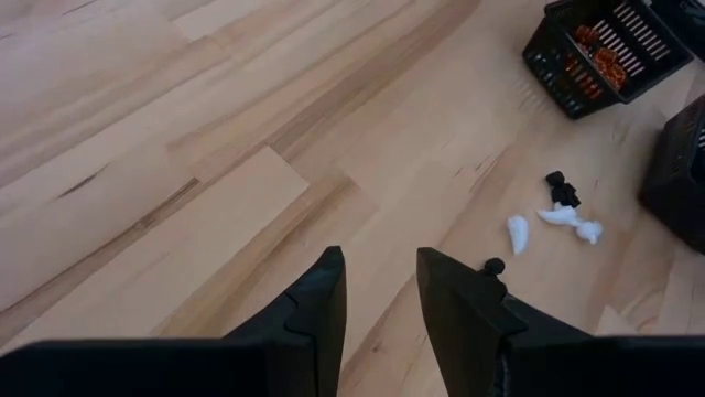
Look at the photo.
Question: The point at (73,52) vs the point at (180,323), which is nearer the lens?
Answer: The point at (180,323).

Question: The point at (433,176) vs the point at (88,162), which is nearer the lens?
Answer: The point at (88,162).

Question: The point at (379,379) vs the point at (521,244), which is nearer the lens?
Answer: The point at (379,379).

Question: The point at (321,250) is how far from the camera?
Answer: 234 mm.

